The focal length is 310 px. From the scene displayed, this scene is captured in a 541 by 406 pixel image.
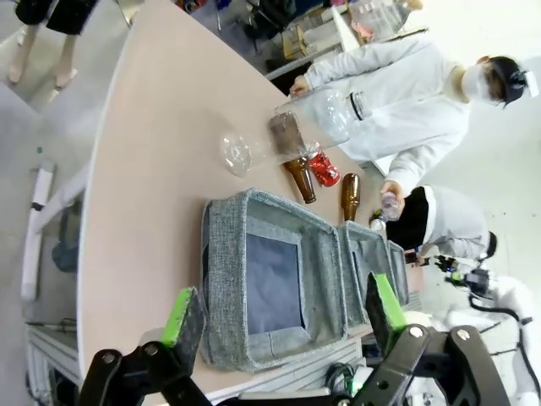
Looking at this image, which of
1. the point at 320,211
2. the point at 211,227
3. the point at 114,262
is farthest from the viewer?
the point at 320,211

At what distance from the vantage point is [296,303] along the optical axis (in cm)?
54.5

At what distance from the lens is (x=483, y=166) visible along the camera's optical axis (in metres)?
3.184

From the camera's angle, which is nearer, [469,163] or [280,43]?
[280,43]

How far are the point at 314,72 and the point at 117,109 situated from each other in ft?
2.920

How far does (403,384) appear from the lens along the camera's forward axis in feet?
0.223

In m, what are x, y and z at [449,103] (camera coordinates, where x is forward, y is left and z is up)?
(0.872, -0.602, 0.351)

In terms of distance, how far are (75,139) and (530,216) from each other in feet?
13.541

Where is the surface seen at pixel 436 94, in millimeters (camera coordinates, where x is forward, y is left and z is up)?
(879, -557, 381)

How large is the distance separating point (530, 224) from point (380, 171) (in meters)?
2.619

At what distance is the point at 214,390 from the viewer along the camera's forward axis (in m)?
0.342

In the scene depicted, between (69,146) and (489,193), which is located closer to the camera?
(69,146)

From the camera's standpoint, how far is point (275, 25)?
7.245ft

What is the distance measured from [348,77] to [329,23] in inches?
81.87

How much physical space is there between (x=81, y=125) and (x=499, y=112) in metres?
3.871

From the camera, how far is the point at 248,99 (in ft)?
1.866

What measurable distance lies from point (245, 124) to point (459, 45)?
341.1 centimetres

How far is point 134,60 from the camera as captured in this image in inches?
13.87

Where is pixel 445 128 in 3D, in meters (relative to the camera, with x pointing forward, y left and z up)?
(0.913, -0.598, 0.273)

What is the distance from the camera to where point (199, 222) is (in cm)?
40.0

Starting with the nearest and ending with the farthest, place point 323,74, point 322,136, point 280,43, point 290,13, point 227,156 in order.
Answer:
point 322,136 → point 227,156 → point 323,74 → point 290,13 → point 280,43

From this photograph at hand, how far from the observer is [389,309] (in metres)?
0.105

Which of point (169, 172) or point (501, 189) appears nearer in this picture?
point (169, 172)
